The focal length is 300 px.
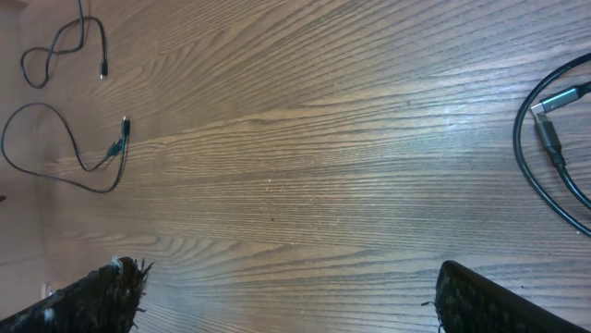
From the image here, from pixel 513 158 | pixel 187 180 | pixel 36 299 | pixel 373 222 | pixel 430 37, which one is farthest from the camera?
pixel 36 299

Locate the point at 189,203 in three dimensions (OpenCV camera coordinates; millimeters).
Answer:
(-155, 58, 449)

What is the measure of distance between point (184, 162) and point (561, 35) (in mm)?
439

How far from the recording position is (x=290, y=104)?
1.143 feet

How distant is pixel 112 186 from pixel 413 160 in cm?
53.0

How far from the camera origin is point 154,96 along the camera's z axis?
1.561 feet

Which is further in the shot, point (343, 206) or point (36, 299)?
point (36, 299)

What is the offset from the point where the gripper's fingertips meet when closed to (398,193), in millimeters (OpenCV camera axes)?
(103, -7, 197)

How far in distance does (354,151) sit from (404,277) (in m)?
0.134

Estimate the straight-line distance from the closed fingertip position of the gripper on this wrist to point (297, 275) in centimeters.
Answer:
28.1

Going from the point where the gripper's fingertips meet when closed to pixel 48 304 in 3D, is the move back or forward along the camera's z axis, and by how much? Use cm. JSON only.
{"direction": "back", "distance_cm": 3.3}

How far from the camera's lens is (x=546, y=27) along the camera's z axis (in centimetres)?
22.7

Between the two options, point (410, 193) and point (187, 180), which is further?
point (187, 180)

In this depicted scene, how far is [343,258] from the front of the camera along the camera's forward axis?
327mm

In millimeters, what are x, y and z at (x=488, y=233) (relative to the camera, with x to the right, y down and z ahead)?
(169, 59, 255)

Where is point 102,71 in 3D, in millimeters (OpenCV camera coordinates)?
(-351, -172, 547)

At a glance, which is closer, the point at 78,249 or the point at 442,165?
the point at 442,165

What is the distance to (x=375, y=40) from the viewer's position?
0.964ft

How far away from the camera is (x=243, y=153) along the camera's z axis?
38.9 centimetres

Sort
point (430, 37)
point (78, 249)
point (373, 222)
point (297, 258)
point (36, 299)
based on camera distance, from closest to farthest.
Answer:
point (430, 37) → point (373, 222) → point (297, 258) → point (78, 249) → point (36, 299)

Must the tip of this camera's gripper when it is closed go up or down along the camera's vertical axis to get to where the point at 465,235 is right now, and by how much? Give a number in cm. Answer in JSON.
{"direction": "down", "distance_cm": 2.8}

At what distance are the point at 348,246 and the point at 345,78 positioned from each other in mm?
178

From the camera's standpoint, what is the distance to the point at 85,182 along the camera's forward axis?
23.98 inches

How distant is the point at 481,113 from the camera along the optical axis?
9.93 inches

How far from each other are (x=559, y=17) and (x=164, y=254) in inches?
21.68

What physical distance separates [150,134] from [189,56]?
0.484 ft

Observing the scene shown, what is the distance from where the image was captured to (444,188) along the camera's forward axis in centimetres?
27.1
